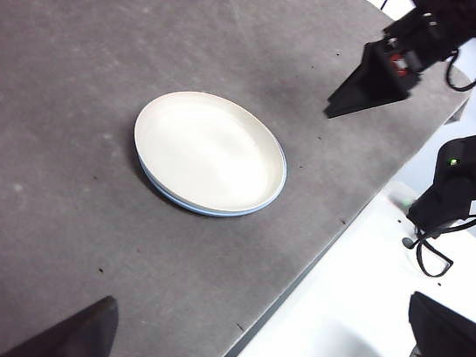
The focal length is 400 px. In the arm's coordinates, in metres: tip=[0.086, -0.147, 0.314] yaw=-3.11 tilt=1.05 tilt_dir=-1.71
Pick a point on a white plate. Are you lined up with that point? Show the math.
White plate: pixel (207, 153)
Going straight down, the gripper lands: below the image
Gap right in the image ≈ -0.005 m
Gap up in the image ≈ 0.346 m
Image right, in the arm's axes = (cos(yaw), sin(yaw)) = (cos(-3.11), sin(-3.11)) = (-1.000, -0.032)
Image up, in the arm's axes = (-sin(yaw), cos(yaw)) = (0.032, -1.000)
Move = gap right × image right + gap up × image up = -0.005 × (-1.000, -0.032) + 0.346 × (0.032, -1.000) = (0.016, -0.346) m
Goal = tip + move = (0.086, -0.147) + (0.016, -0.346) = (0.102, -0.493) m
Length of the move = √(0.016² + (-0.346)²) = 0.346 m
Lined up (within 0.02 m)? 0.346 ≥ 0.02, so no
